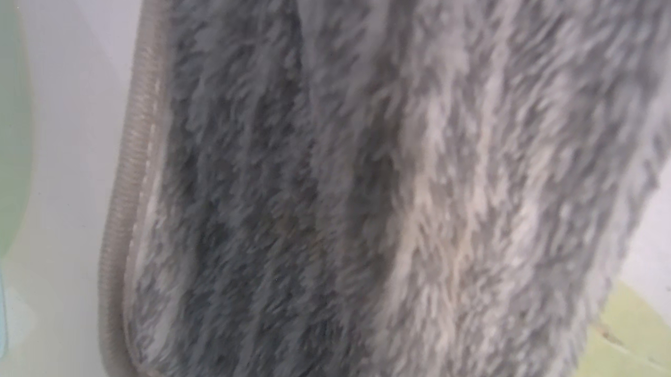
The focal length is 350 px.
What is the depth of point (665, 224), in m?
0.064
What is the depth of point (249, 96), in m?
0.086
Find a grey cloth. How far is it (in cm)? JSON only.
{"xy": [416, 85], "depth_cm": 7.1}
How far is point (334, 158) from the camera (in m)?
0.081
